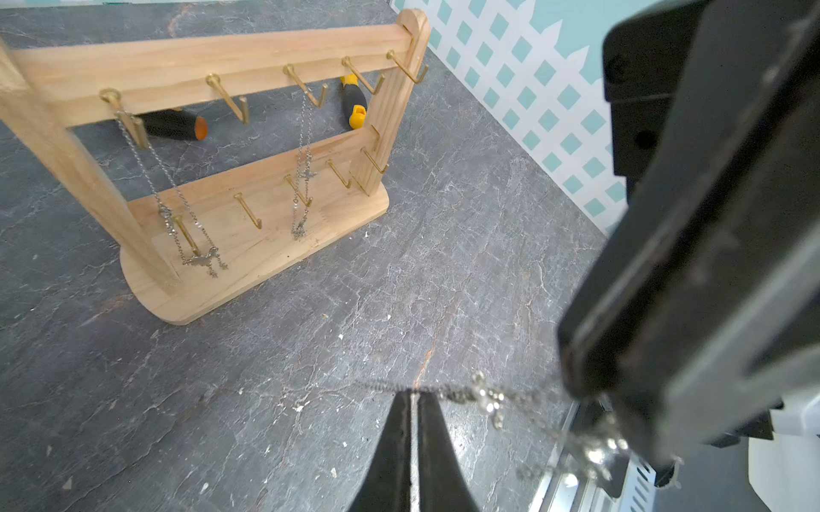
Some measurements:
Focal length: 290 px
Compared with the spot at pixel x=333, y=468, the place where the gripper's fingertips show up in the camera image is higher.
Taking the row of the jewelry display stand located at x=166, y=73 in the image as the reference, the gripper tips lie below it.
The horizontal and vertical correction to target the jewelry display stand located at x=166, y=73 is 0.110 m left and 0.095 m up.
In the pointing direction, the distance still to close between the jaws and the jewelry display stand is 0.084 m.
